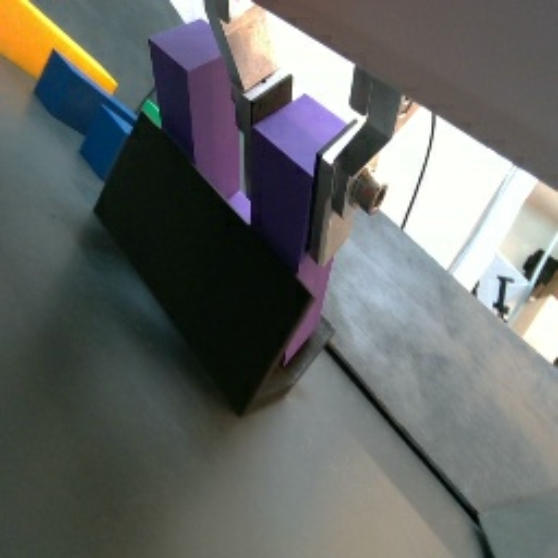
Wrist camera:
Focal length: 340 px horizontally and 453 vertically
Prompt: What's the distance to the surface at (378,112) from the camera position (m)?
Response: 0.100 metres

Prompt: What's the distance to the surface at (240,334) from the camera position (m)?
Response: 0.146 metres

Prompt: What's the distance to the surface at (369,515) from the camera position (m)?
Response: 0.161 metres

